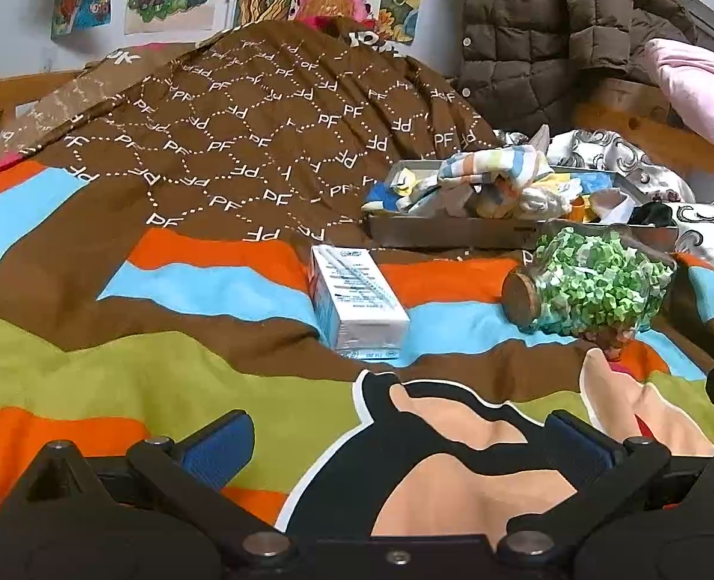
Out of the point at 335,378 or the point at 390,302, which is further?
the point at 390,302

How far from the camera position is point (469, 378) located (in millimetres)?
300

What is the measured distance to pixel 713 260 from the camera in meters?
0.396

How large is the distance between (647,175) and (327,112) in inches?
21.68

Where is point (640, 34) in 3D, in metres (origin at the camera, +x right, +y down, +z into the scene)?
(0.624, -0.594, 0.750)

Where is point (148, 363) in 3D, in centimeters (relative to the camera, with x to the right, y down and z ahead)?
(-9.9, 3.4, 19.6)

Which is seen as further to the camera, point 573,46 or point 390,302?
point 573,46

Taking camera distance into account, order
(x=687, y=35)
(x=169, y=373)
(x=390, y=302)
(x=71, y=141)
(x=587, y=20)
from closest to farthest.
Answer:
(x=169, y=373) → (x=390, y=302) → (x=71, y=141) → (x=587, y=20) → (x=687, y=35)

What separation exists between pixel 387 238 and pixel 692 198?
1.646ft

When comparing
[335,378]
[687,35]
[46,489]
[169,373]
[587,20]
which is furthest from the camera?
[687,35]

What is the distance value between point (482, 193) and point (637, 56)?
633 millimetres

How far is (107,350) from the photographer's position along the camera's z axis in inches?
7.67

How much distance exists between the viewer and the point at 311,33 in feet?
2.832

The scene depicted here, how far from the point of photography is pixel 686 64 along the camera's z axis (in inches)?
21.75

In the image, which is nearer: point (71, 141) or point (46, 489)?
point (46, 489)

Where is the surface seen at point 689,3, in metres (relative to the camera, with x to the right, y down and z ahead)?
(1.248, -1.147, 1.118)

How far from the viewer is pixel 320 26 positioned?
0.933m

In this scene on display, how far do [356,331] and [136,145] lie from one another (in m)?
0.364

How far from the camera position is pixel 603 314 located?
338 millimetres

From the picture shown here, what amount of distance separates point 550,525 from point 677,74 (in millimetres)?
817

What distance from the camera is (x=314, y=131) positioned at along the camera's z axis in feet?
2.254

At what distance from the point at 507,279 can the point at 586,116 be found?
2.236 ft

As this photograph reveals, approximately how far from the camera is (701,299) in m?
0.330
